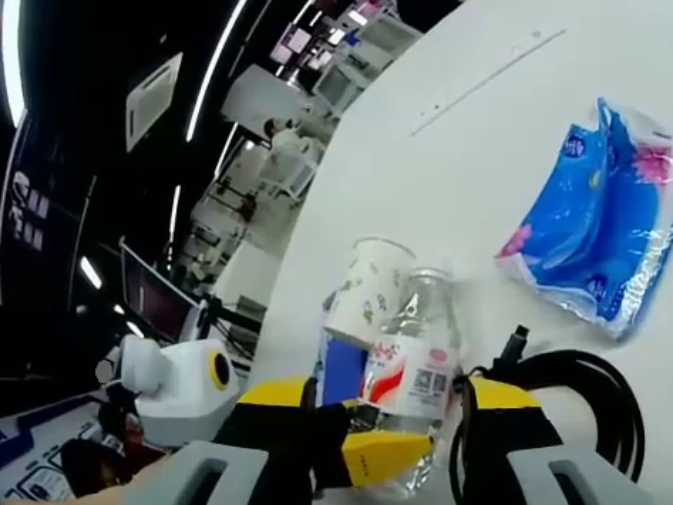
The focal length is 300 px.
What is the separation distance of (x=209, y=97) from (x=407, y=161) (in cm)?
579.7

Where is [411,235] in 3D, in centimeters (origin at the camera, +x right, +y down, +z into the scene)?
(8.1, -1.9, 31.7)

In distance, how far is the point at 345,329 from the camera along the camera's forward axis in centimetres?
22.0

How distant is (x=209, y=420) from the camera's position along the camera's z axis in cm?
15.1

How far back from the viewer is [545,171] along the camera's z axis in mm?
188

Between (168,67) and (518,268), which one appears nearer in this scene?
(518,268)

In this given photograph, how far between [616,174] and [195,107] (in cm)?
559.7

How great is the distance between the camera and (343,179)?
634 mm

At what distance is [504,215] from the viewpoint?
21.2 centimetres

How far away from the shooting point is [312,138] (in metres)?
3.07

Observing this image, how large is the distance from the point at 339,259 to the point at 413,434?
318 mm

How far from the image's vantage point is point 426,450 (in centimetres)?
14.0

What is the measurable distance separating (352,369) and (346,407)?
62 mm

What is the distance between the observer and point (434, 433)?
16.6cm

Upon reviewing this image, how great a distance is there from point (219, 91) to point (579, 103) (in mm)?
6012

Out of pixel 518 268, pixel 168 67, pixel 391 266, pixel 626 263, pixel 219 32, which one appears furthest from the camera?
pixel 219 32

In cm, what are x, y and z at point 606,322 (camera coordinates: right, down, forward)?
(13.3, 3.7, 10.2)

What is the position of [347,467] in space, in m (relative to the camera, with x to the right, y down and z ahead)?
(0.001, 0.115, 0.131)

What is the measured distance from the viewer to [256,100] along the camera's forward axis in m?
4.92

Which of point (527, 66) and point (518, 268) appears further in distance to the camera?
point (527, 66)

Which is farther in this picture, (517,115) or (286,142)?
(286,142)

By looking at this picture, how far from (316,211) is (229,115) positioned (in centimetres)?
520.1

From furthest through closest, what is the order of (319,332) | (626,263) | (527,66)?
1. (319,332)
2. (527,66)
3. (626,263)
